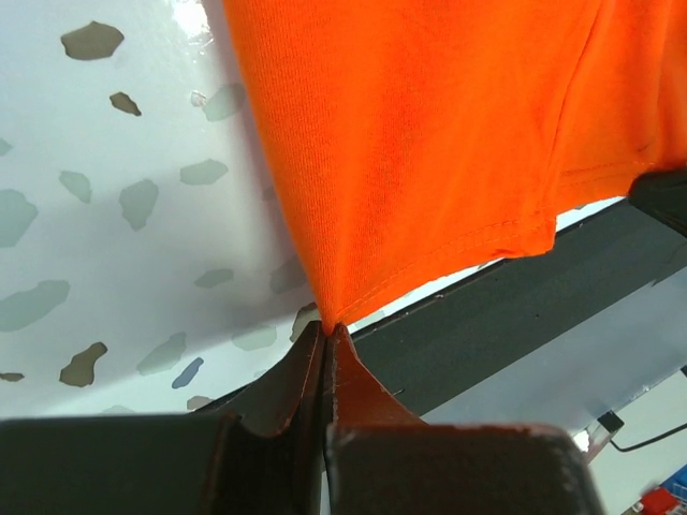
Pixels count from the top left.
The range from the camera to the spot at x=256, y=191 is 11.6 centimetres.
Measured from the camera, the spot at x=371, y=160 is 11.9 centimetres away.
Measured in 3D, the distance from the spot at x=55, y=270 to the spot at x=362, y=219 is 8.2 centimetres.
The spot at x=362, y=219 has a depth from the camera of 12.7 centimetres.
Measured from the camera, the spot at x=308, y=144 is 10.4 centimetres away.
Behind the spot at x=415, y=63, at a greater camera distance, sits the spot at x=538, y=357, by 19.8 centimetres.
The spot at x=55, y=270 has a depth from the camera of 10.3 centimetres.
